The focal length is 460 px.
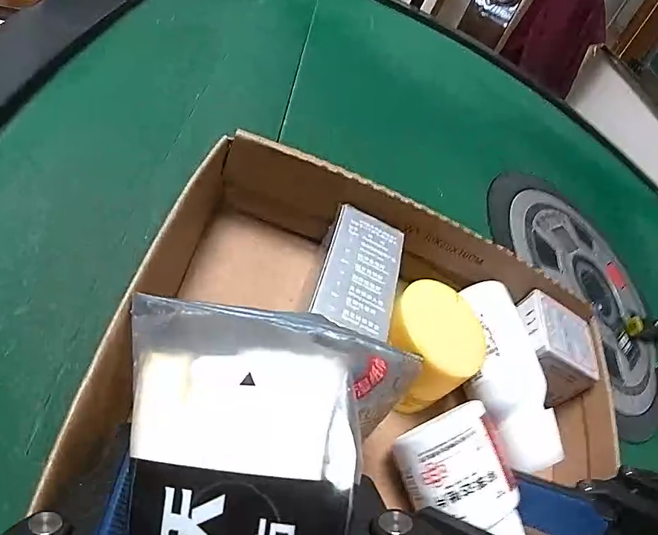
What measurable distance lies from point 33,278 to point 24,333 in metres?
0.022

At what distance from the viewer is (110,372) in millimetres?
104

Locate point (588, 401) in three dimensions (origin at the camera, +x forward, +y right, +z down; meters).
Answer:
(0.186, 0.127, 0.057)

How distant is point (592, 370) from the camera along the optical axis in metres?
0.184

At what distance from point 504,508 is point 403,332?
0.063 m

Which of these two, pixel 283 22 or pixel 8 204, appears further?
pixel 283 22

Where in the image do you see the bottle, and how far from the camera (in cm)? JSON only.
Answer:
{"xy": [454, 463], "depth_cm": 12.2}

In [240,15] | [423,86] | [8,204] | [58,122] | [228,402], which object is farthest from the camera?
[423,86]

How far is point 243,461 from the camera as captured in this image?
80 millimetres

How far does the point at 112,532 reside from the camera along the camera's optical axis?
6.7cm

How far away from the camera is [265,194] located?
0.172 m

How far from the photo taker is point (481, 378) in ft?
0.516

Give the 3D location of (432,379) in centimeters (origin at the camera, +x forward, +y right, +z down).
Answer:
(14.0, 3.4, 3.4)

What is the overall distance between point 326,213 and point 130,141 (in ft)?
0.315

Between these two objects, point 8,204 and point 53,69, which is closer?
point 8,204

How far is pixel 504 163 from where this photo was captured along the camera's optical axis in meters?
0.350

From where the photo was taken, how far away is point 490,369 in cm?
15.7

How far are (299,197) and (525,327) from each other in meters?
0.109

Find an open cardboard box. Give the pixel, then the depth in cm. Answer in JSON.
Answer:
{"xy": [283, 158], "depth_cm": 16.2}
